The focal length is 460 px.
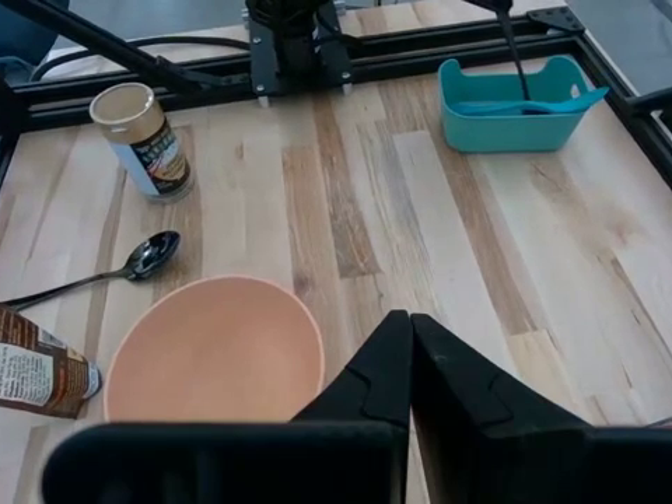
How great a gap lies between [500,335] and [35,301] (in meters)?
0.432

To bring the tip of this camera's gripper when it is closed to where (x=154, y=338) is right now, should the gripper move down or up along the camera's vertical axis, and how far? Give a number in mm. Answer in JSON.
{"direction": "down", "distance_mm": 46}

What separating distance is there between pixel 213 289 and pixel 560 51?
552mm

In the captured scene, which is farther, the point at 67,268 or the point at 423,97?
the point at 423,97

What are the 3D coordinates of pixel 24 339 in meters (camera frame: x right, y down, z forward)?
(-0.227, 0.064, 0.347)

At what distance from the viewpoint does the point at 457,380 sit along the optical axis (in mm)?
68

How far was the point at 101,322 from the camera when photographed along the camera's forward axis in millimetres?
430

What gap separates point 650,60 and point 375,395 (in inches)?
97.14

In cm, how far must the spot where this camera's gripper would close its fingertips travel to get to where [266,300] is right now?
25.9

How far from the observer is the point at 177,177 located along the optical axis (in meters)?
0.485

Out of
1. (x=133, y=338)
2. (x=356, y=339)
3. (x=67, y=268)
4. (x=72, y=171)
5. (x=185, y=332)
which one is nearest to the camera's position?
(x=133, y=338)

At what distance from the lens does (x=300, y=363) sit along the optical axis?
0.352 metres

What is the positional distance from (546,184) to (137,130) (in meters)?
0.410

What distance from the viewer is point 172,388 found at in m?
0.361

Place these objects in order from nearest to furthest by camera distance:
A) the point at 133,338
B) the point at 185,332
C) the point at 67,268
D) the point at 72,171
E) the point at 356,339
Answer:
the point at 133,338, the point at 185,332, the point at 356,339, the point at 67,268, the point at 72,171

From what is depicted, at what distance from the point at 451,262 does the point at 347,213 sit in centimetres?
11.9

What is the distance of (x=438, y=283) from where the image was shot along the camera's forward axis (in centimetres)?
41.8

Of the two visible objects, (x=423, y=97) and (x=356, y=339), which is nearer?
(x=356, y=339)

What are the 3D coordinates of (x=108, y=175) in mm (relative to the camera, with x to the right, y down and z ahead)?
(-259, -87, 537)

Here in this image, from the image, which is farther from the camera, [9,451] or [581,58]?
[581,58]

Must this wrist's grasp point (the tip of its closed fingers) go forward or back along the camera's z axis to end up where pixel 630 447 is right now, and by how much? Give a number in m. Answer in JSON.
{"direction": "back", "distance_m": 0.075}

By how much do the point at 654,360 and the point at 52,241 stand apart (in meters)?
0.582

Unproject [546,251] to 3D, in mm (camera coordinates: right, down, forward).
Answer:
(204, -1, 426)

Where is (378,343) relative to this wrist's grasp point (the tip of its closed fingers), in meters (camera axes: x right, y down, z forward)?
(-0.010, -0.002, -0.024)

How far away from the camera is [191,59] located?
64.9 cm

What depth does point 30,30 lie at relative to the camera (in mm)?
1287

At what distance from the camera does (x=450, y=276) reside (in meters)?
0.421
